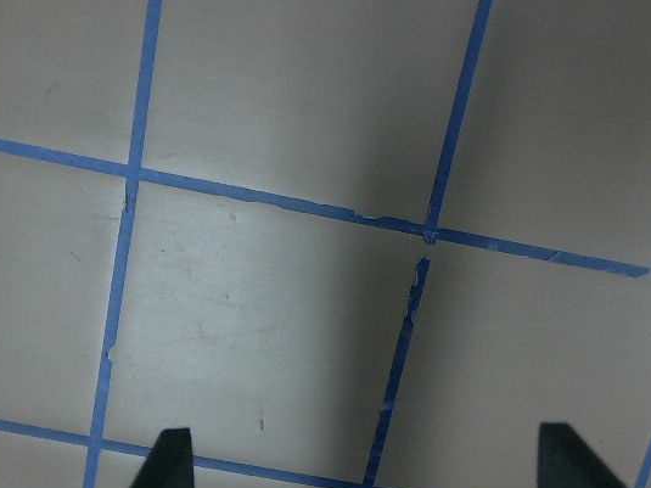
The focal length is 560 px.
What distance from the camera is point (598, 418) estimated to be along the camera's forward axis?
1.626 feet

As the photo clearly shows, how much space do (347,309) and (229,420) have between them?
141 mm

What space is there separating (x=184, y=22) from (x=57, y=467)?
391 millimetres

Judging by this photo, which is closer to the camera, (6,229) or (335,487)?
(6,229)

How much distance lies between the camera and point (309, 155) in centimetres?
44.0

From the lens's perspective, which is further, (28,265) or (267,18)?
(28,265)

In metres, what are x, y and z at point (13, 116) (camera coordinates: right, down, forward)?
(-0.239, -0.098, 0.427)

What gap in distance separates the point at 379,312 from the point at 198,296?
149mm

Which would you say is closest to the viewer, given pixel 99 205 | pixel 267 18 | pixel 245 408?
pixel 267 18

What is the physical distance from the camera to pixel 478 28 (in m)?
0.423

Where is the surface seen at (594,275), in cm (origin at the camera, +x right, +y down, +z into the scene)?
(22.1, 2.6, 46.7)

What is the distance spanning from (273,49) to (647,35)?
0.930 feet

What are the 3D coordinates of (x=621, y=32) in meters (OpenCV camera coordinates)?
(0.223, -0.160, 0.426)

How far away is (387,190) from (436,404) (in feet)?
0.626

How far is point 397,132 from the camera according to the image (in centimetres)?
43.7

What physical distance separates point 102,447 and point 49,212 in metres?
0.208

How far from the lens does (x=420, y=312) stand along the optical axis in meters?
0.470

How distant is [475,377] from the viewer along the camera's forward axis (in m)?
0.484

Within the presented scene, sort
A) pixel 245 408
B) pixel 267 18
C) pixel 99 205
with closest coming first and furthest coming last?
pixel 267 18, pixel 99 205, pixel 245 408

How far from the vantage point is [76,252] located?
45.1 cm

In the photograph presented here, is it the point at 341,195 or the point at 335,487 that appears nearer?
the point at 341,195

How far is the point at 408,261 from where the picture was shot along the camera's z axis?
0.460 meters

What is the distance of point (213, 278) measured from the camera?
0.459m
